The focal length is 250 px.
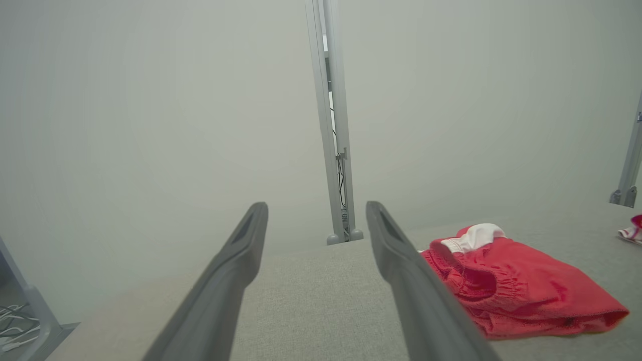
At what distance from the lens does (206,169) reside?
0.693 metres

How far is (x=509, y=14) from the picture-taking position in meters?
0.623

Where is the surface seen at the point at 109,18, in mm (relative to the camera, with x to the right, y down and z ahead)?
(-515, -423, 557)

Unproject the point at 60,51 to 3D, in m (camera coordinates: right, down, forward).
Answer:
(-0.651, -0.353, 0.565)

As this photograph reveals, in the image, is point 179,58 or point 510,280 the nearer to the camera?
point 510,280

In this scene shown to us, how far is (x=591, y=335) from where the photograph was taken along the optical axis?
0.223 meters

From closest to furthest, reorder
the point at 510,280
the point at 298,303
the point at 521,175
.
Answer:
the point at 510,280 → the point at 298,303 → the point at 521,175

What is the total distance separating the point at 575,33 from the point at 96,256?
1.579 metres

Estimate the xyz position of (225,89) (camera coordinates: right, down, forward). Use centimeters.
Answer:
(-25.1, -27.0, 63.8)

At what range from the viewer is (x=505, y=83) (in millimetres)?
692

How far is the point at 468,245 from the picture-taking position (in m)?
0.301

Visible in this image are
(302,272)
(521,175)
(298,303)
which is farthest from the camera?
(521,175)

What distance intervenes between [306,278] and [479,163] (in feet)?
2.237

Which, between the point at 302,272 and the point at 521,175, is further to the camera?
the point at 521,175

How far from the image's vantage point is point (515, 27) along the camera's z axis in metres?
0.638

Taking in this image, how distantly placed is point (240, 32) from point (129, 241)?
68.4 centimetres

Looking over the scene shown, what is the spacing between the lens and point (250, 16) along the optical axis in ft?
1.912

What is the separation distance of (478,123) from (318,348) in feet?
2.496

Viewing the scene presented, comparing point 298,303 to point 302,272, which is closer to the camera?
point 298,303

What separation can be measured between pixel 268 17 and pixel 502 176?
832 millimetres

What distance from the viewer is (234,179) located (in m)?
0.708

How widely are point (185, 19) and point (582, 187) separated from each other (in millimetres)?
1334

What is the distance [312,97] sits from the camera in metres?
0.664
